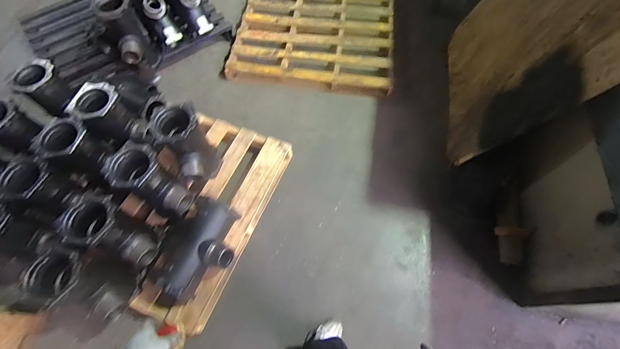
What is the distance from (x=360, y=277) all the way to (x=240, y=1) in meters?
2.156

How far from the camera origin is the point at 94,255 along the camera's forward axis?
3.928 feet

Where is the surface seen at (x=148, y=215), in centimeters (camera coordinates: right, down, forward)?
(-83.4, 21.2, 154.0)

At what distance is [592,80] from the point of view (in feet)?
3.457

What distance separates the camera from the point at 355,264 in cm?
148.9

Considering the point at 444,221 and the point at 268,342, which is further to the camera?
the point at 444,221

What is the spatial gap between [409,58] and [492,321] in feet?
5.774

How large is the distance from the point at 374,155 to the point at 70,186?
1550 millimetres

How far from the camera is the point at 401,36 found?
7.580ft

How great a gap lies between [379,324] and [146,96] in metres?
1.660

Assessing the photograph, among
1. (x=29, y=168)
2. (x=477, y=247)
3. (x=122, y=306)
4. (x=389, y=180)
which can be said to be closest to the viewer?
(x=122, y=306)

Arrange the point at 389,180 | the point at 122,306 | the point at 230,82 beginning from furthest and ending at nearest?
the point at 230,82, the point at 389,180, the point at 122,306

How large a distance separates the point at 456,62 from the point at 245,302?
190.5cm

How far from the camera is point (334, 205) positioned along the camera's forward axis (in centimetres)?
161.4

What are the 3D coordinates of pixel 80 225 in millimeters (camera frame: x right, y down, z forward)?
(-861, 191, 1117)

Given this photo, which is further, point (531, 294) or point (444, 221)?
point (444, 221)

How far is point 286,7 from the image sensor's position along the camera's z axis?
86.00 inches

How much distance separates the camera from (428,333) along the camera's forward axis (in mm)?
1331

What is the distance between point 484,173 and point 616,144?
51.6cm

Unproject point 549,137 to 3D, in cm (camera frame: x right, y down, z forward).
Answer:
(106.0, -16.2, 131.6)

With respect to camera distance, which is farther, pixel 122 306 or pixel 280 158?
pixel 280 158

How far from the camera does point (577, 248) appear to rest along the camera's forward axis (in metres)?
1.142

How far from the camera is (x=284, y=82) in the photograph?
191.5 cm
